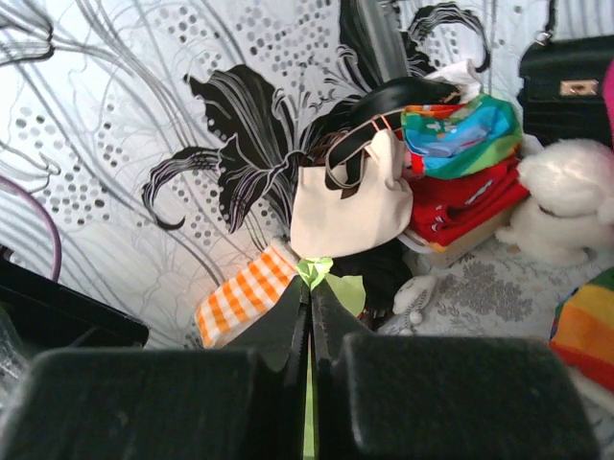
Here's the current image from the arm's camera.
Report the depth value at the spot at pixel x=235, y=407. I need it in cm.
Roughly 3.1 centimeters.

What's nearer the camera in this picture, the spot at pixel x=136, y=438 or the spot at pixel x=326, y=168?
Looks like the spot at pixel x=136, y=438.

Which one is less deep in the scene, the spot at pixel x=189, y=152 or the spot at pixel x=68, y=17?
Going with the spot at pixel x=68, y=17.

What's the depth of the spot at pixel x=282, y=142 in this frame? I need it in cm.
It's about 79.9 centimeters away.

